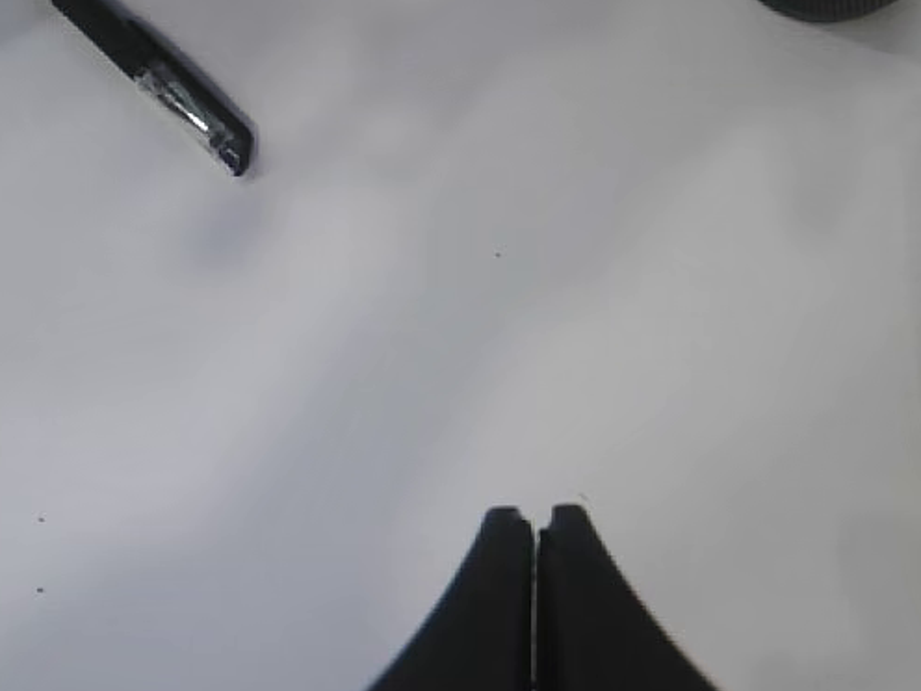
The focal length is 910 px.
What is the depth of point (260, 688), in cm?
28.9
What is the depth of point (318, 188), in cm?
28.0
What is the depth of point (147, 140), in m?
0.271
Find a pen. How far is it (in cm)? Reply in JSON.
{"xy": [147, 78], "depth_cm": 26.3}
